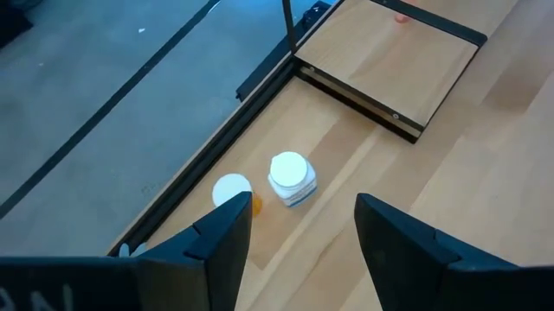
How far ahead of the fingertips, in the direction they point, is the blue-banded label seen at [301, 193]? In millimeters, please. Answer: 194 millimeters in the pointing direction.
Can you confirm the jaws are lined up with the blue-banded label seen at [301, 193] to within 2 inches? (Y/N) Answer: N
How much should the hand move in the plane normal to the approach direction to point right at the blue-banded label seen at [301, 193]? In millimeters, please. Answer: Shift 15 millimeters right and 94 millimeters down.
